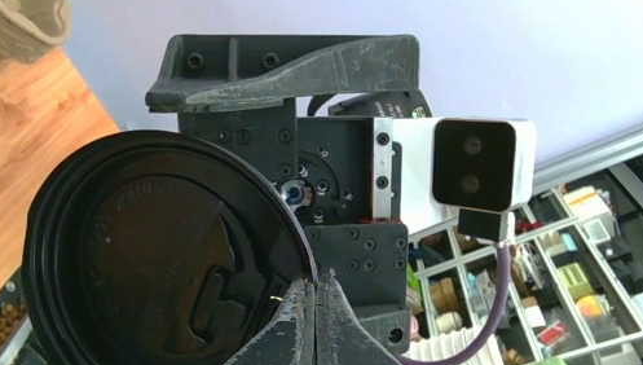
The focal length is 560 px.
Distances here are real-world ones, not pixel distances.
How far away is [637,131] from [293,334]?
2.836 feet

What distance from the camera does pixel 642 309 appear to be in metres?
4.004

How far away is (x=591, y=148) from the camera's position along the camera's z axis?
834 millimetres

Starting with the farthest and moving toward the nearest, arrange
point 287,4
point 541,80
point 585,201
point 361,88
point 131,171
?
point 585,201 → point 541,80 → point 287,4 → point 361,88 → point 131,171

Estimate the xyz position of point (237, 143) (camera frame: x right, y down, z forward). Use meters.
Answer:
(-0.035, -0.016, 0.237)

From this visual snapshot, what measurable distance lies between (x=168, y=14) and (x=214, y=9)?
0.199 ft

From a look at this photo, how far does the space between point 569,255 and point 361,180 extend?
14.378 ft

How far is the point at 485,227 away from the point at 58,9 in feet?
1.730

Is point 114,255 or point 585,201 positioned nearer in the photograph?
point 114,255

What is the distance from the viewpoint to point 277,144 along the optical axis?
239 millimetres

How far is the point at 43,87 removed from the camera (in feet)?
2.129

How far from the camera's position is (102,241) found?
0.168m

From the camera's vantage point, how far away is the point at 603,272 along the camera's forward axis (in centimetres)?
398.5

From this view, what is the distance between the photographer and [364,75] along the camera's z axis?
22.5 centimetres

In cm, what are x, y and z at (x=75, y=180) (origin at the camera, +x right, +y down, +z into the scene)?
(-6.9, 0.0, 15.6)

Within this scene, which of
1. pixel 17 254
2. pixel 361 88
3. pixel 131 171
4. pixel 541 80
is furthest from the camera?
pixel 541 80

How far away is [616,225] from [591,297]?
0.655m

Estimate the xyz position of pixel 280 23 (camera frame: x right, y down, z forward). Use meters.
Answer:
(-0.055, -0.208, 0.751)

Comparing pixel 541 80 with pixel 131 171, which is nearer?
pixel 131 171

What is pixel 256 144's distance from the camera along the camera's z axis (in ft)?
0.781

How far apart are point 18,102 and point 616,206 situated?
470.1 centimetres

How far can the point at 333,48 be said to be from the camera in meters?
0.218
